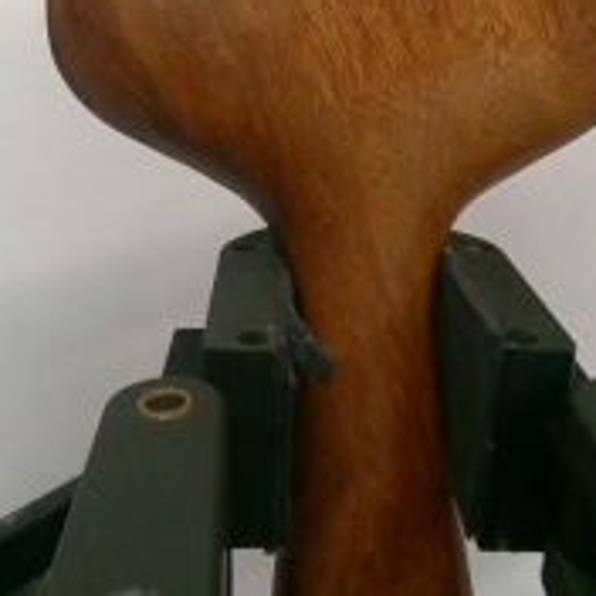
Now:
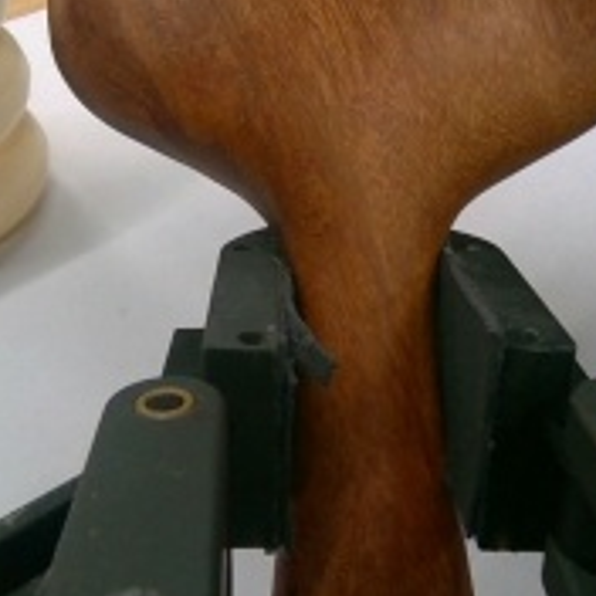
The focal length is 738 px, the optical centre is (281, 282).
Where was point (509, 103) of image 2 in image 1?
moved
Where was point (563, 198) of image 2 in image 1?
out of view
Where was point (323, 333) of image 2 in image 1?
moved
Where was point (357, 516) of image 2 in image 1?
moved
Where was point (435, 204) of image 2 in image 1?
on the gripper
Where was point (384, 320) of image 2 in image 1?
moved
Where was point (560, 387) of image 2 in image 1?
on the gripper
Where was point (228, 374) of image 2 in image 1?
on the gripper
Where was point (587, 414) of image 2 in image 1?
on the gripper
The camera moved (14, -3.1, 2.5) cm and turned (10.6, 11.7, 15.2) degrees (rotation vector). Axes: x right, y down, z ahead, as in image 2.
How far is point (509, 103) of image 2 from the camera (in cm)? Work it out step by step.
Same point in image 1: it moved, so can't triangulate
Estimated depth ~ 8.7 cm
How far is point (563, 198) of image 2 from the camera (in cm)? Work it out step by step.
Same point in image 1: out of view, so can't triangulate
Estimated depth ~ 29.3 cm
